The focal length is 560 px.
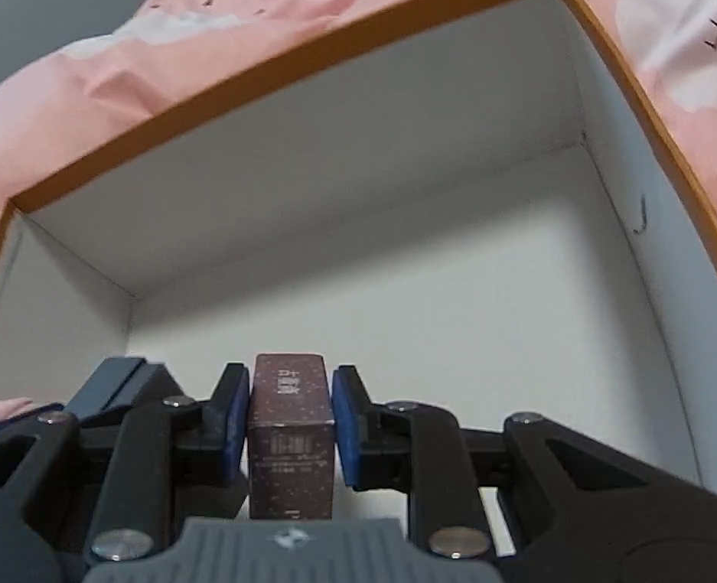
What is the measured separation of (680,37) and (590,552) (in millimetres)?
323

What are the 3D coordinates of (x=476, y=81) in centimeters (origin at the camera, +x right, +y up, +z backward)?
(5.4, 9.1, -23.8)

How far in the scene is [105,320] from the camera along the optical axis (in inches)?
12.98

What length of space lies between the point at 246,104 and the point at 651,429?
0.22 m

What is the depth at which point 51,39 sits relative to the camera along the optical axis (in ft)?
4.02

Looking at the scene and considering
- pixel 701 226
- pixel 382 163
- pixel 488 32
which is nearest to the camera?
pixel 701 226

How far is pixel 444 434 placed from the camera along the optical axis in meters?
0.09

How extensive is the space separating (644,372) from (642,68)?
0.18 m

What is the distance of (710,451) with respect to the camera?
16.6 cm

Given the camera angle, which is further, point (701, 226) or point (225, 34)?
point (225, 34)

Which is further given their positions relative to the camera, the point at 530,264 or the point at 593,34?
the point at 530,264

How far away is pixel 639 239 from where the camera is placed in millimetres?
217

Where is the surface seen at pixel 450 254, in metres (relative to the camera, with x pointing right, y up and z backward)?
(0.046, 0.018, -0.282)

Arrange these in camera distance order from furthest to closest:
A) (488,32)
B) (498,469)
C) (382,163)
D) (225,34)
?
(225,34)
(382,163)
(488,32)
(498,469)

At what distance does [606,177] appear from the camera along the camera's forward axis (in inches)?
9.66

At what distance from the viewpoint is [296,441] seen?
0.386 ft

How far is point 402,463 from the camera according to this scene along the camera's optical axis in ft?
0.31

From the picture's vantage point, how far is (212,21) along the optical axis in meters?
0.45

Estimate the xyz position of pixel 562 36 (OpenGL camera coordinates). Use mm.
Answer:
(90, 106, -216)

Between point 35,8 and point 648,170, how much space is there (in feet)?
4.95

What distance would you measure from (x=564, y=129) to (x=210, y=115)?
0.17 metres

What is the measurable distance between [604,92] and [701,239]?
3.15 inches

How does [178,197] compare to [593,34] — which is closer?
[593,34]
